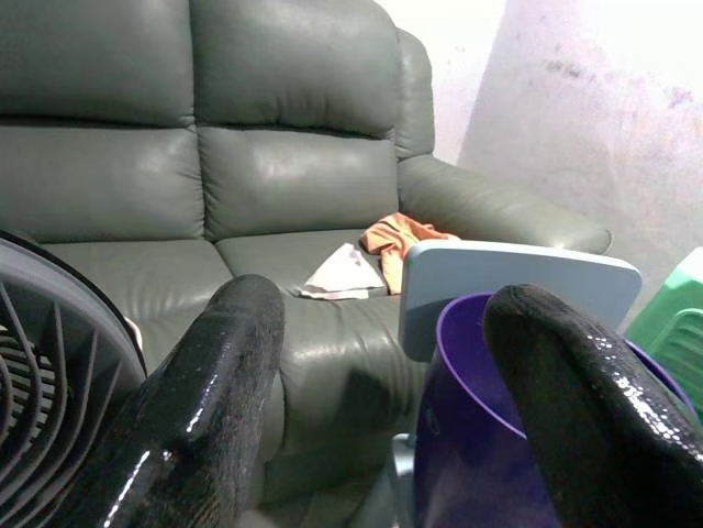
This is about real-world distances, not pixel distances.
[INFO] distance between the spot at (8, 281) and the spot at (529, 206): 1.054 meters.
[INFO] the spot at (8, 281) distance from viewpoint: 0.168 meters.
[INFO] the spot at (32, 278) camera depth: 0.175 meters.
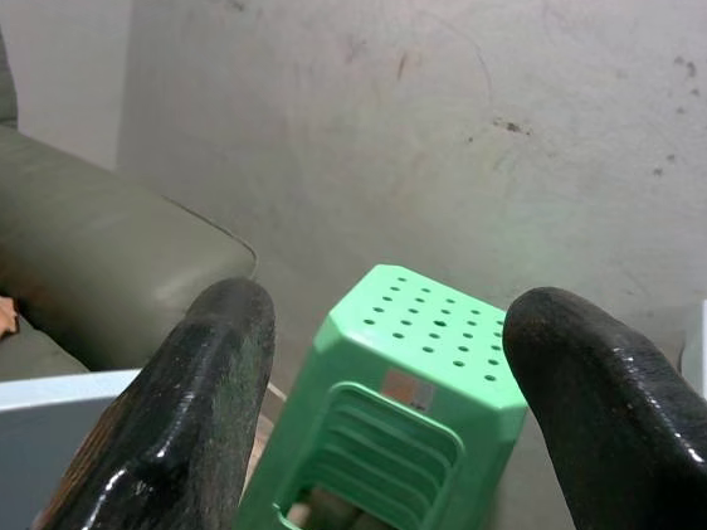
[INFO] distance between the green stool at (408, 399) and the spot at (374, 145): 0.509 meters.
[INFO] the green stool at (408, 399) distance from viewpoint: 0.610 meters.
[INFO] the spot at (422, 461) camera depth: 0.633 meters.
